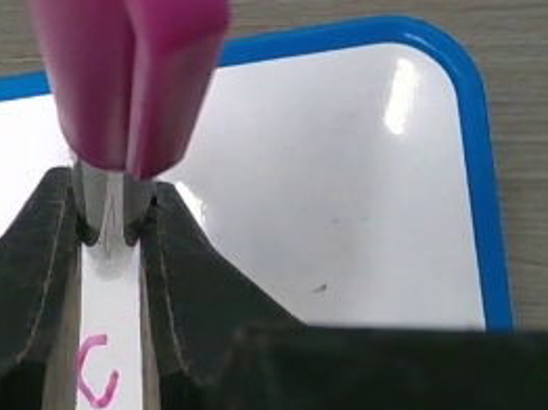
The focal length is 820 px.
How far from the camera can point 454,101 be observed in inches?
7.36

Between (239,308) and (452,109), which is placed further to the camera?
(452,109)

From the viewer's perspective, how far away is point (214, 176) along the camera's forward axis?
0.646ft

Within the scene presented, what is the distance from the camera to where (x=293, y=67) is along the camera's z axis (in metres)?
0.19

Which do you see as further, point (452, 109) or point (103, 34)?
point (452, 109)

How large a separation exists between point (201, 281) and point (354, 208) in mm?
103

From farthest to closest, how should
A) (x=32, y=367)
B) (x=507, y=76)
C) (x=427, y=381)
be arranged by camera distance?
(x=507, y=76) → (x=32, y=367) → (x=427, y=381)

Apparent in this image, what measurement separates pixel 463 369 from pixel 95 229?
0.09 metres

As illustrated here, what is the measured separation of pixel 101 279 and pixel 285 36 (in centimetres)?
7.8

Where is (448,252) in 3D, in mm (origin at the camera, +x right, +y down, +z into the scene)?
(38, 10, 197)

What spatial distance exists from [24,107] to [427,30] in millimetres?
96

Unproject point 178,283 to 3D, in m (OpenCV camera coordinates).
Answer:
(-0.011, 0.009, 0.096)

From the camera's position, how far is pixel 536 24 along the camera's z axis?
0.32 meters

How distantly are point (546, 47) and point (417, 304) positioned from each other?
0.16 meters

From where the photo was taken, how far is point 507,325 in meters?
0.20

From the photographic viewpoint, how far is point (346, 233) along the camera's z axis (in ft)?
0.65

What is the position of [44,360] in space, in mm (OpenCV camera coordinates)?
(-20, 14, 71)

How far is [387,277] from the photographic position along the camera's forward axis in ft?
0.66

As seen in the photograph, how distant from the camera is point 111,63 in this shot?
61 mm

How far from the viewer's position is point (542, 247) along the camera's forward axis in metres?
0.30

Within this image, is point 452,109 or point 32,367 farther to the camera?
point 452,109

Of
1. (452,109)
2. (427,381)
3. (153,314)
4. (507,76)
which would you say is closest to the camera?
(427,381)

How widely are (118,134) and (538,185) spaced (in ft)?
0.83
